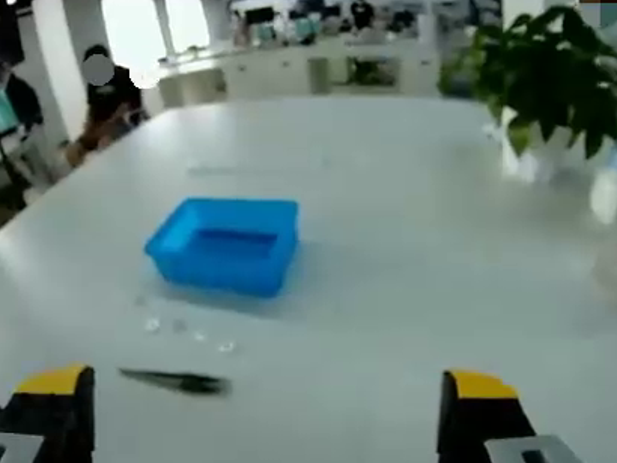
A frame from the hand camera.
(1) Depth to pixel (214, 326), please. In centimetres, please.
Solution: The scene depth at pixel (214, 326) is 31.6 centimetres.
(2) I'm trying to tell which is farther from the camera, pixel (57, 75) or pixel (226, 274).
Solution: Comparing how far pixel (57, 75) and pixel (226, 274) are from the camera, the farther is pixel (57, 75).
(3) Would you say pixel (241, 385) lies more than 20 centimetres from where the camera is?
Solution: Yes.
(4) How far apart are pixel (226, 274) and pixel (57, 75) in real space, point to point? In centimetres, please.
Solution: Pixel (226, 274) and pixel (57, 75) are 356.9 centimetres apart.
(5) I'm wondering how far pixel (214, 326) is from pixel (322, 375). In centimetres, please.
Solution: Straight-line distance, pixel (322, 375) to pixel (214, 326): 12.6 centimetres.
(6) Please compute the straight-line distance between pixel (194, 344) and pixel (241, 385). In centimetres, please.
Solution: Measured in 3D, the distance from pixel (194, 344) to pixel (241, 385) is 7.0 centimetres.
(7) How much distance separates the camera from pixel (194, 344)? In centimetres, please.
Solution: The estimated depth of pixel (194, 344) from the camera is 29.7 centimetres.
